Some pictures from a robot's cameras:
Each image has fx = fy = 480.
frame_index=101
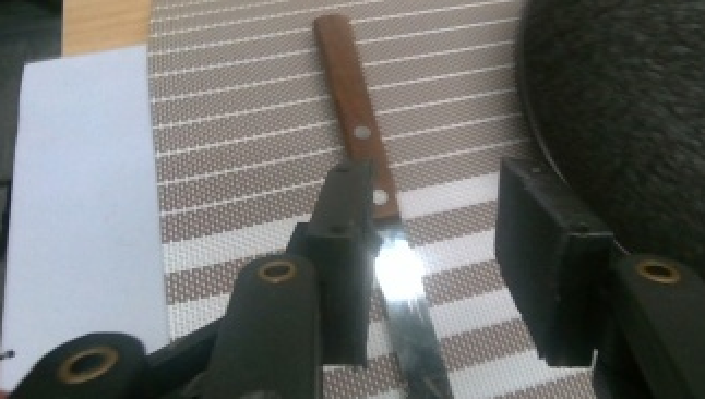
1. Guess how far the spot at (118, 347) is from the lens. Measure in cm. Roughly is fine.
6
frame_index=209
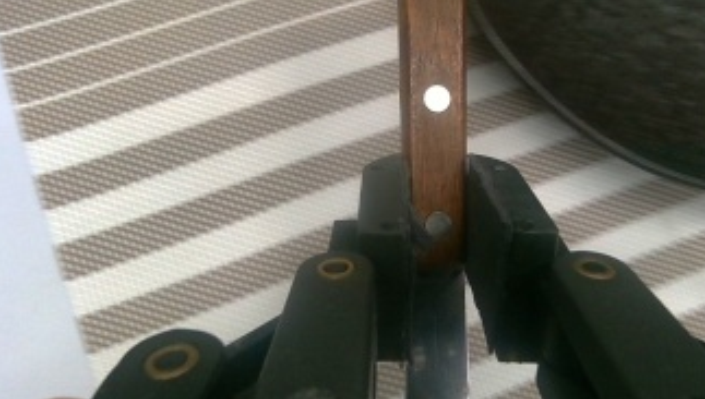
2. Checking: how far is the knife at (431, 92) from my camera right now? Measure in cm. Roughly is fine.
10
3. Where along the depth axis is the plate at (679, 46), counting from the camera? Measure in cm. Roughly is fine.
15
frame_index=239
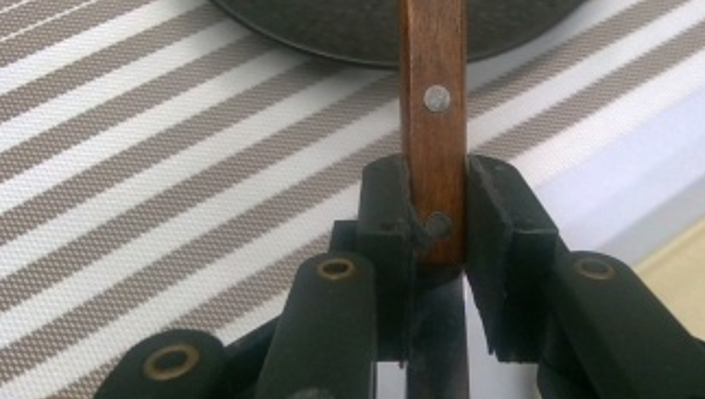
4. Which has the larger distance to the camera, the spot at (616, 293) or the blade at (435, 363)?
blade at (435, 363)
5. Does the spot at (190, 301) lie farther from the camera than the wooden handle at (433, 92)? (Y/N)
Y
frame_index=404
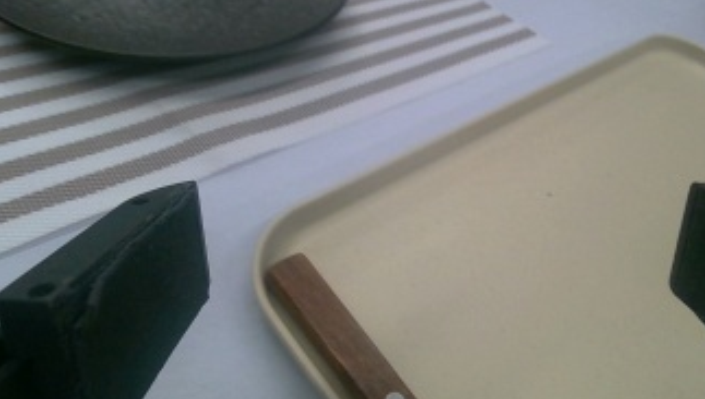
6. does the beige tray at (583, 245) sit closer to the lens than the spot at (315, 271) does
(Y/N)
N
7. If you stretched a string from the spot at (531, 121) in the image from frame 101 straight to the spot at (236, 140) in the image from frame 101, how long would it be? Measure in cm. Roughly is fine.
11
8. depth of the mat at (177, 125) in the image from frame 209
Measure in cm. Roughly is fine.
16
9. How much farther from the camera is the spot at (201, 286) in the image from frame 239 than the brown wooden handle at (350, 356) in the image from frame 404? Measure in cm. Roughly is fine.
3
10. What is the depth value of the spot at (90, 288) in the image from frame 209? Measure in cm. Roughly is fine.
15
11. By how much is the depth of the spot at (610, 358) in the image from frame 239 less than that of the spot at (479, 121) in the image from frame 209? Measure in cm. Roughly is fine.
10
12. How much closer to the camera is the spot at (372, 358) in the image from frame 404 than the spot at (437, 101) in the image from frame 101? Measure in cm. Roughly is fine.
5
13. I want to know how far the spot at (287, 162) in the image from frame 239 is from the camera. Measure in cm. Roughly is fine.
19
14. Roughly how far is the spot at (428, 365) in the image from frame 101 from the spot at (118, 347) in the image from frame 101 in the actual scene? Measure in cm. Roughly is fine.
12
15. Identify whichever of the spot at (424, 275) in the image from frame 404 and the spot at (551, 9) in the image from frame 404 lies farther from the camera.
spot at (551, 9) in the image from frame 404
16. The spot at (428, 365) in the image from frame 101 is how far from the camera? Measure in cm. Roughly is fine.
16
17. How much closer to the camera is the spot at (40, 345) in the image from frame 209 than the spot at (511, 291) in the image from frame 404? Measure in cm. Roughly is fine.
4
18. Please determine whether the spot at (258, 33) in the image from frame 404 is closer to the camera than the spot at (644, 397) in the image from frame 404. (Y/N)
N
